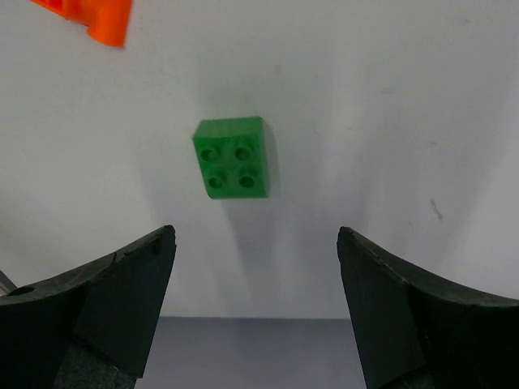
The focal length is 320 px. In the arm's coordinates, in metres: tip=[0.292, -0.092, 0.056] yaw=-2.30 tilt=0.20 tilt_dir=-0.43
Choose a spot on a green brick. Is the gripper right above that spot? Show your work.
Green brick: at (229, 145)
Spot straight below the gripper: (259, 198)
Offset right in the image ≈ -0.013 m
Offset up in the image ≈ 0.031 m
Image right, in the arm's axes = (cos(yaw), sin(yaw)) = (cos(-2.30), sin(-2.30)) = (-0.666, -0.746)
Image up, in the arm's axes = (-sin(yaw), cos(yaw)) = (0.746, -0.666)
Move = offset right · image right + offset up · image up = -0.013 · (-0.666, -0.746) + 0.031 · (0.746, -0.666) = (0.032, -0.011) m
New position = tip + move = (0.292, -0.092) + (0.032, -0.011) = (0.324, -0.103) m
Distance to move = √(0.032² + (-0.011)²) = 0.034 m
Lined up (within 0.02 m)? 0.034 ≥ 0.02, so no
